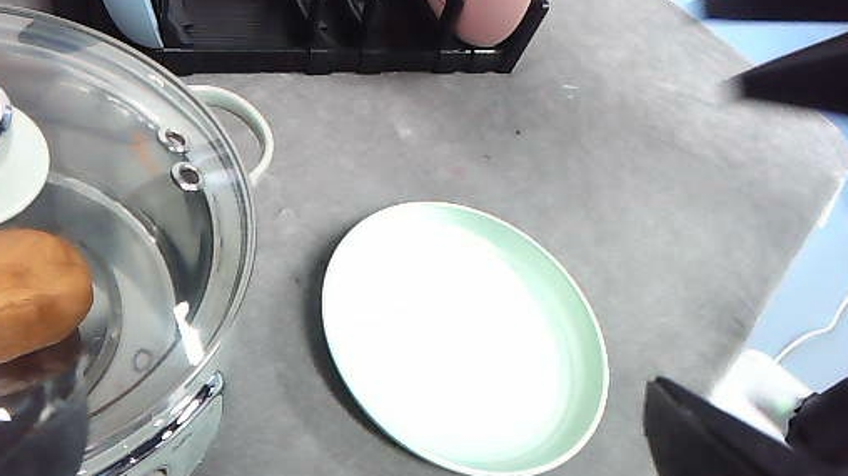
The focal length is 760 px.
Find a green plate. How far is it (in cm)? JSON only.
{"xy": [466, 346], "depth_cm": 52.5}
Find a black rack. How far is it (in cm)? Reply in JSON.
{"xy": [289, 15], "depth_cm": 67.4}
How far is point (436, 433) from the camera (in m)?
0.475
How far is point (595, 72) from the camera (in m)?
0.789
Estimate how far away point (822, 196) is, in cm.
77.6
